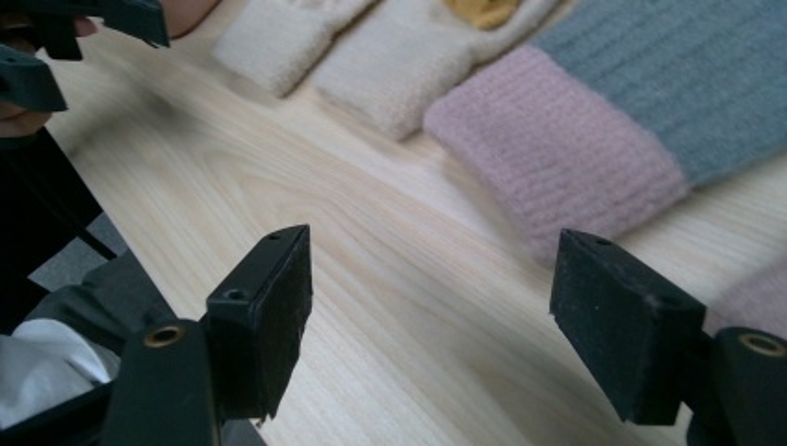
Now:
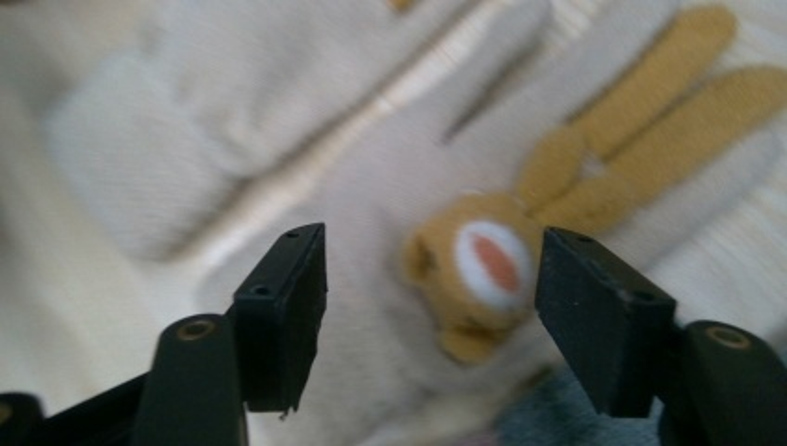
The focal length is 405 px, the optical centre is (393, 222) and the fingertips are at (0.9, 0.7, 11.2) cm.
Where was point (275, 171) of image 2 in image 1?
[353, 21]
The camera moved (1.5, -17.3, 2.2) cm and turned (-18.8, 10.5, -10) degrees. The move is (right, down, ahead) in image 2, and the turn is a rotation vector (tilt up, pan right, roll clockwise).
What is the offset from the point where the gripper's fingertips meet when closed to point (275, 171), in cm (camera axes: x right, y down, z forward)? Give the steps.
Same point in image 1: (353, 21)
Lens distortion: small
With the camera's turn undone = (353, 21) rotated by (18.8, -10.5, 10) degrees = (315, -210)
Disparity in y = -210 − 171 = -381 px
Pixels from centre = -210 − 222 = -432 px
Depth = (focal length × move down − pixels from centre × move ahead) ÷ disparity = (405 × (-17.3) − (-432) × 2.2) ÷ (-381) = (-7006.5 − (-950.4)) ÷ (-381) = -6056.1 ÷ (-381) = 15.9 cm
Right of the camera = (x − centre x) × depth ÷ focal length = (275 − 393) × 15.9 ÷ 405 = -4.6 cm
Down from the camera = (y − centre y) × depth ÷ focal length = (171 − 222) × 15.9 ÷ 405 = -2.0 cm
From the fingertips = (right, down, depth) − fingertips = (-4.6, -2.0, 15.9) − (0.9, 0.7, 11.2) = (-5.5, -2.7, 4.7) cm
Between the fingers? no
